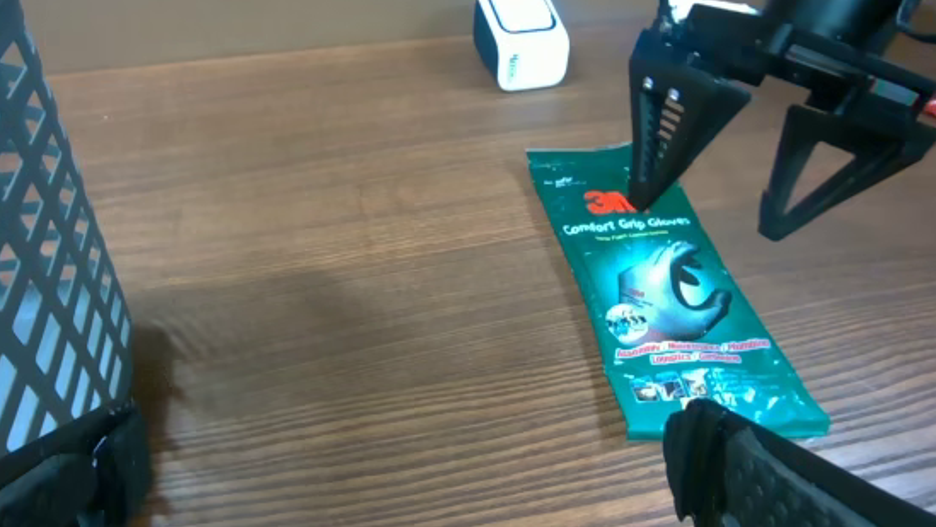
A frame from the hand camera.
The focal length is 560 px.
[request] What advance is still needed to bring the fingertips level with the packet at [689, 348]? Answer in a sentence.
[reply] The forward offset of the packet at [689, 348] from the gripper's fingertips along the gripper's pointing direction is 9.6 inches.
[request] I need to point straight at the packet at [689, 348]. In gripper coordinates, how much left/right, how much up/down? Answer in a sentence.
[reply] To line the gripper up with the packet at [689, 348] in its own frame, it should move 7.6 inches to the right and 6.9 inches down.
